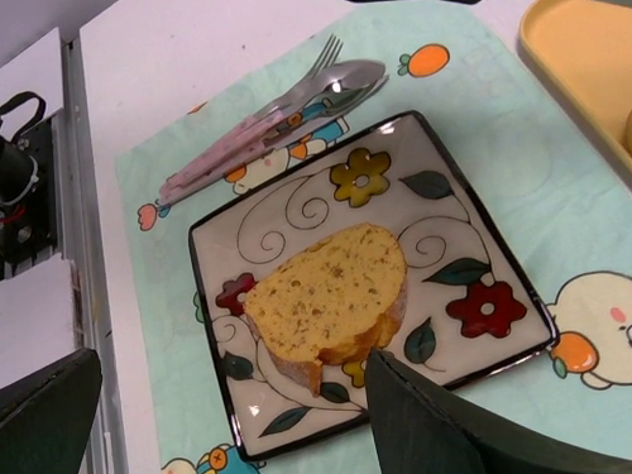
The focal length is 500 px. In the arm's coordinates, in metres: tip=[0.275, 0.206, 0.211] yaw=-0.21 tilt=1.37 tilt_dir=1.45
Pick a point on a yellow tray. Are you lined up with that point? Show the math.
Yellow tray: at (594, 47)
Going straight down, the gripper lands at: (371, 460)
Offset right in the picture ≈ 0.189 m
Offset up in the picture ≈ 0.268 m
Picture right, in the arm's axes = (cos(yaw), sin(yaw)) = (cos(-0.21), sin(-0.21)) = (0.978, -0.208)
Picture up, in the arm's axes = (-sin(yaw), cos(yaw)) = (0.208, 0.978)
Move = offset right · picture right + offset up · picture up = 0.189 · (0.978, -0.208) + 0.268 · (0.208, 0.978) = (0.241, 0.223) m
Goal = tip + move = (0.275, 0.206) + (0.241, 0.223) = (0.516, 0.429) m
Distance to move = √(0.241² + 0.223²) = 0.328 m
Lined up (within 0.02 m)? 0.328 ≥ 0.02, so no
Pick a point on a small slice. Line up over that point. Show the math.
Small slice: at (330, 306)
Going straight down, the gripper lands at: (371, 460)
Offset right in the picture ≈ -0.010 m
Offset up in the picture ≈ 0.095 m
Picture right, in the arm's axes = (cos(yaw), sin(yaw)) = (cos(-0.21), sin(-0.21)) = (0.978, -0.208)
Picture up, in the arm's axes = (-sin(yaw), cos(yaw)) = (0.208, 0.978)
Move = offset right · picture right + offset up · picture up = -0.010 · (0.978, -0.208) + 0.095 · (0.208, 0.978) = (0.010, 0.095) m
Goal = tip + move = (0.275, 0.206) + (0.010, 0.095) = (0.285, 0.301) m
Distance to move = √(0.010² + 0.095²) = 0.096 m
Already lined up (within 0.02 m)? 0.096 ≥ 0.02, so no
